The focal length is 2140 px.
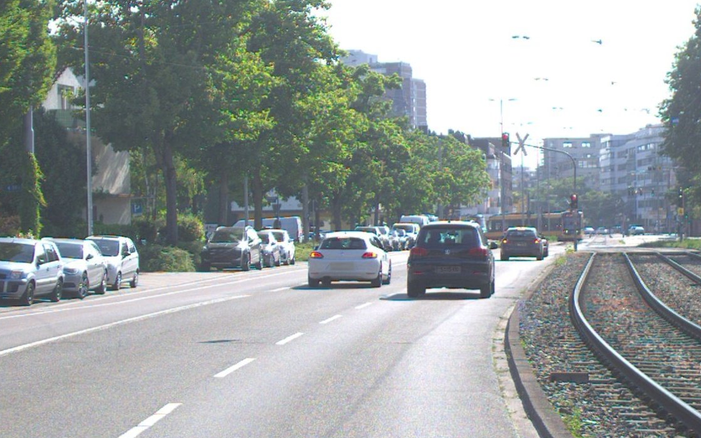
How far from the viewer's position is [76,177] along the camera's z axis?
7717cm

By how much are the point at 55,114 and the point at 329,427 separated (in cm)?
6300

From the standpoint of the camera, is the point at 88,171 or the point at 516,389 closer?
the point at 516,389

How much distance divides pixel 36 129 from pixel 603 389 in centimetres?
5946

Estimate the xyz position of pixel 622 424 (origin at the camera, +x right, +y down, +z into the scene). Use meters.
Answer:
(2.04, 1.53, 15.97)

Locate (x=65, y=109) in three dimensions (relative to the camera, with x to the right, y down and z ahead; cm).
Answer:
(-1055, -399, 7897)

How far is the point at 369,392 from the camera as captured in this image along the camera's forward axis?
18864 millimetres

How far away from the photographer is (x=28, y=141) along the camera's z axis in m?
76.9

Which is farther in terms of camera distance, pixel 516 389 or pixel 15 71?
pixel 15 71

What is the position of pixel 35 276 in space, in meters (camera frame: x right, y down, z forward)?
(-7.39, 1.35, 50.04)

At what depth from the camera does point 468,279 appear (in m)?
44.9

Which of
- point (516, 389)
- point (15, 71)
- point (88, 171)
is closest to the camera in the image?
point (516, 389)

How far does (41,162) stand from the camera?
77.1m

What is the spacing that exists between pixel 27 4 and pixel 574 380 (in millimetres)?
38870

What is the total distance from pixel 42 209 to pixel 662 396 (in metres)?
50.7

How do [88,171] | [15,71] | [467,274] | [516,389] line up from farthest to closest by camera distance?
[88,171]
[15,71]
[467,274]
[516,389]

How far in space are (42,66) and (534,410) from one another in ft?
165

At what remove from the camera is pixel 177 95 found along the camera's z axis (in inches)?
3120

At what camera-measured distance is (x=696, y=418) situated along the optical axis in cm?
1628

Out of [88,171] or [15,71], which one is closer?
[15,71]

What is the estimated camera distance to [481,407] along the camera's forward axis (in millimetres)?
17286

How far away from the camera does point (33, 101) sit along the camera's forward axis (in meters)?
66.4

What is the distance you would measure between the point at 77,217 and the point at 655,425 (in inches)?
2493
